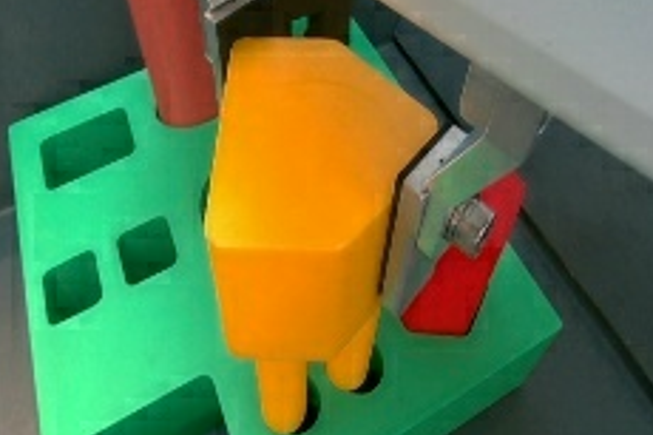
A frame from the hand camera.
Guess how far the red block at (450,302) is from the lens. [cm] 18.8 centimetres.
